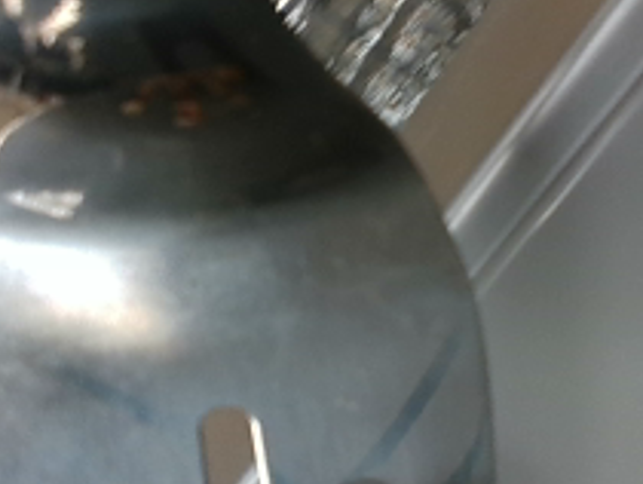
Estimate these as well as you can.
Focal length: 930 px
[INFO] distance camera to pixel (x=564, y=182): 123 mm
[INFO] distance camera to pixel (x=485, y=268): 130 mm
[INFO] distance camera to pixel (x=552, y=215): 125 mm
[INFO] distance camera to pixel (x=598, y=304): 131 mm
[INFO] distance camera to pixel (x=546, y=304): 132 mm
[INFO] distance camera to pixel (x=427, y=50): 293 mm
